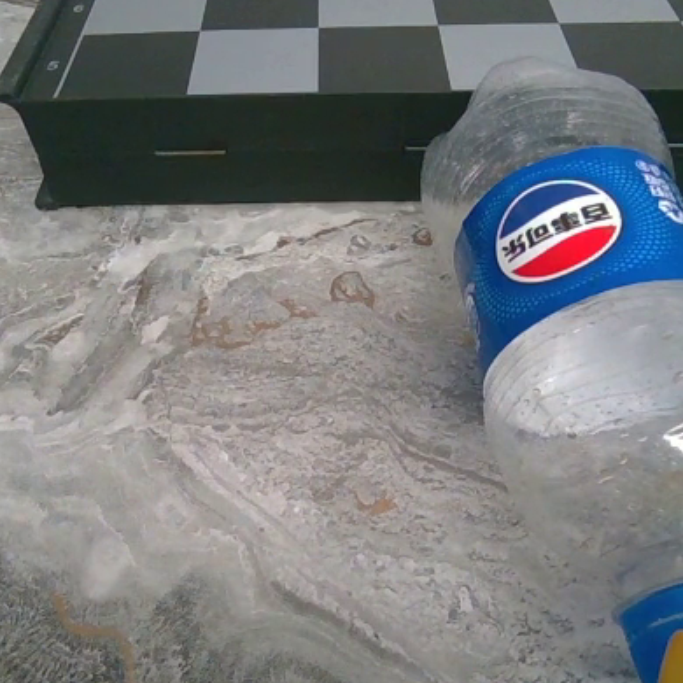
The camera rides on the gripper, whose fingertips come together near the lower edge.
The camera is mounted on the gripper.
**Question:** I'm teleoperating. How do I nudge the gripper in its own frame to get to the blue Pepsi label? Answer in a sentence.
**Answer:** For the tool tip to get to the blue Pepsi label, move it 5.8 cm to the right, 4.3 cm up and 7.5 cm forward.

